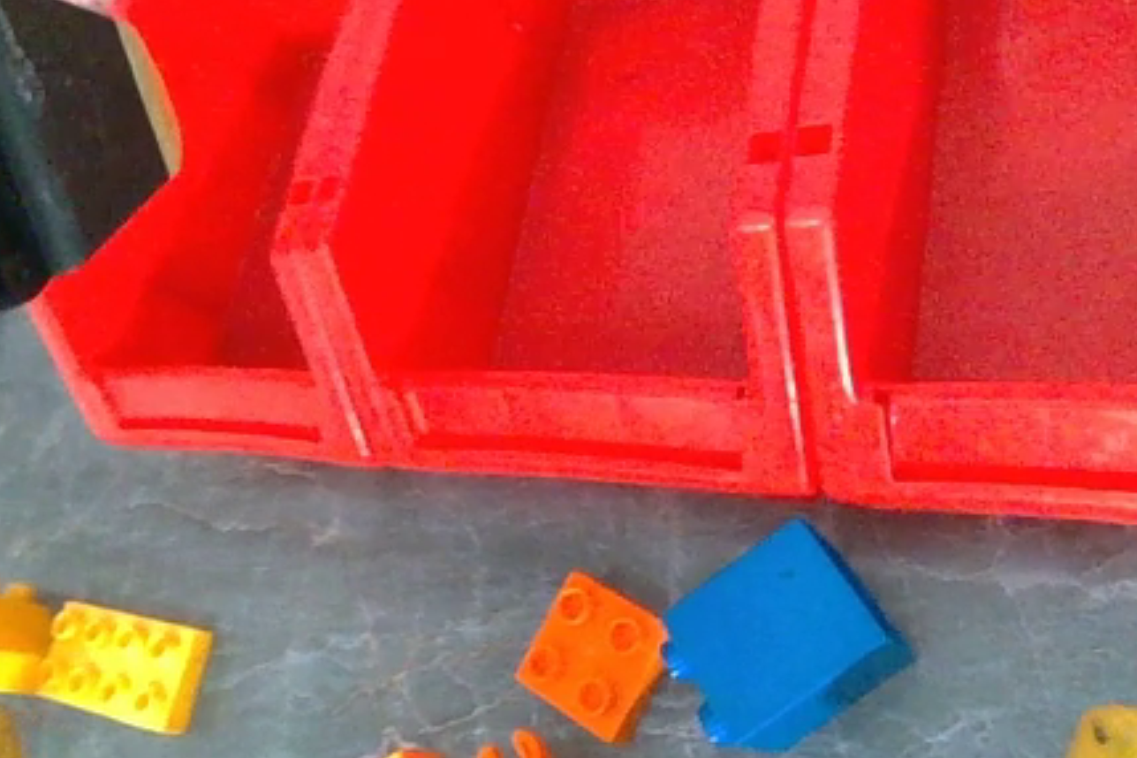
Input: Which object has less sideways clearance from the picture's right border, the blue brick at (780, 640) or the small orange brick at (592, 661)?
Options: the small orange brick | the blue brick
Output: the blue brick
Input: Numbering the items starting from the image's right edge, which gets number 1, the blue brick at (780, 640) or the small orange brick at (592, 661)?
Options: the small orange brick | the blue brick
Output: the blue brick
